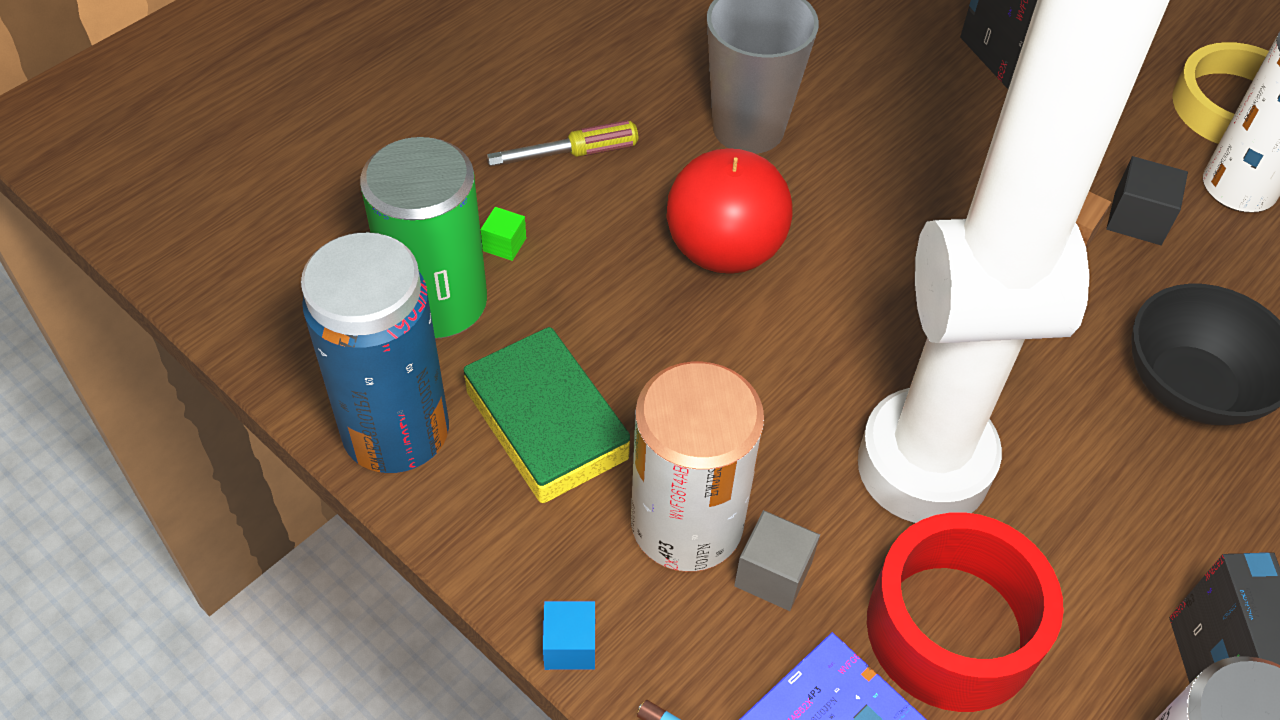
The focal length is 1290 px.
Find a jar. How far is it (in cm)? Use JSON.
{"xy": [376, 350], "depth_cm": 67.0}
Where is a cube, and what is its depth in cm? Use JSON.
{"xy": [569, 636], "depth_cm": 68.7}
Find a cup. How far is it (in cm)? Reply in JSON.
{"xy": [753, 79], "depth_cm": 87.1}
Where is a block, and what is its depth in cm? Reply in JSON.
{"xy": [1147, 200], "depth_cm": 87.1}
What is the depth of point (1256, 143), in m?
0.869
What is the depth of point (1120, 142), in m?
0.957
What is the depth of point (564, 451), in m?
0.755
